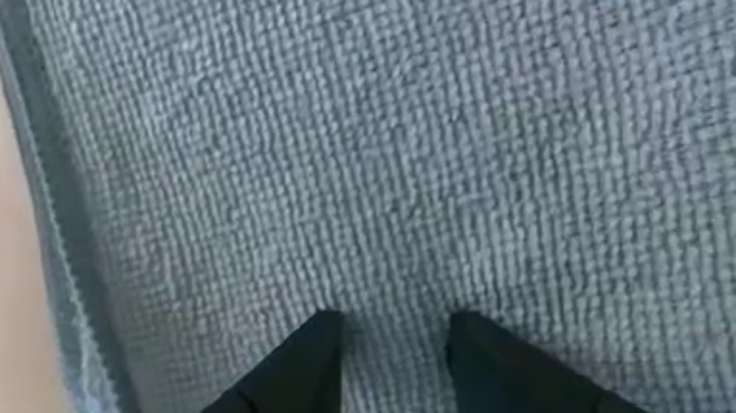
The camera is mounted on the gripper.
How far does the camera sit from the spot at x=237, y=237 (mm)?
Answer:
approximately 110 mm
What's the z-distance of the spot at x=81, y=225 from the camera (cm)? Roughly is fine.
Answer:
approximately 12 cm
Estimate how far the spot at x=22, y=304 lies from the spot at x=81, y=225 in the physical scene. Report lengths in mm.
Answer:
approximately 26 mm
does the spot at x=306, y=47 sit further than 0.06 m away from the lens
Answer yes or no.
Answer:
yes
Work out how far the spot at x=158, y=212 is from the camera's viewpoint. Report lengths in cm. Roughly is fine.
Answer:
approximately 11 cm
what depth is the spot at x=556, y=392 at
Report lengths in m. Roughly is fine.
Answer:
approximately 0.07 m
